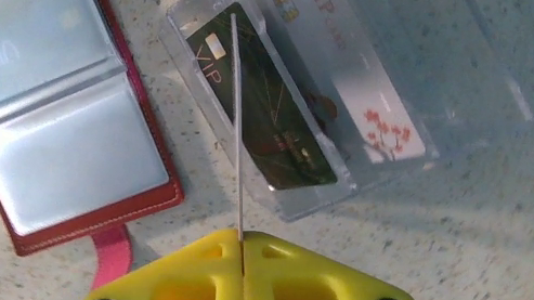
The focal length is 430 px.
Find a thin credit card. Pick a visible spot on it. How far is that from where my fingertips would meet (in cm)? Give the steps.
Where the fingertips would meet: at (244, 252), depth ≈ 9.3 cm
Thin credit card: at (281, 142), depth ≈ 18.6 cm
Forward = object depth − fingertip depth = 18.6 − 9.3 = 9.3 cm
Right of the fingertips ≈ 1.8 cm
Down from the fingertips ≈ -1.4 cm
Straight-line distance = √(forward² + right² + down²) = √(9.3² + 1.8² + (-1.4)²) = 9.6 cm
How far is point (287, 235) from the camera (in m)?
0.228
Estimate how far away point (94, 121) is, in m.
0.220
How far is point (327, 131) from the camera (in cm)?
17.8
